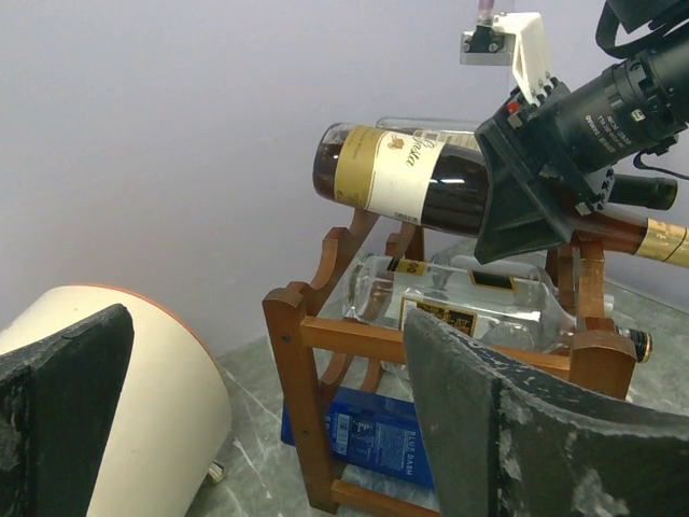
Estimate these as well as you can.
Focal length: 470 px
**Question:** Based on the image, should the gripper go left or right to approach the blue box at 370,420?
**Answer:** right

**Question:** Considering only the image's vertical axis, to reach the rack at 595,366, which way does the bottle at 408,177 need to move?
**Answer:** down

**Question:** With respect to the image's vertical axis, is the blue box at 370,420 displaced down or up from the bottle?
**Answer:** down

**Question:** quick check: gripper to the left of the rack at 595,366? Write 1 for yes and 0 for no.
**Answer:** 1

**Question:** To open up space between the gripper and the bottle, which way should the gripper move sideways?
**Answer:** left

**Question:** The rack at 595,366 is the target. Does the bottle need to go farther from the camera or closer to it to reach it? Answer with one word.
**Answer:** closer

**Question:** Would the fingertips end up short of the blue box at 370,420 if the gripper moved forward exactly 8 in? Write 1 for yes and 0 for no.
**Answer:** 0

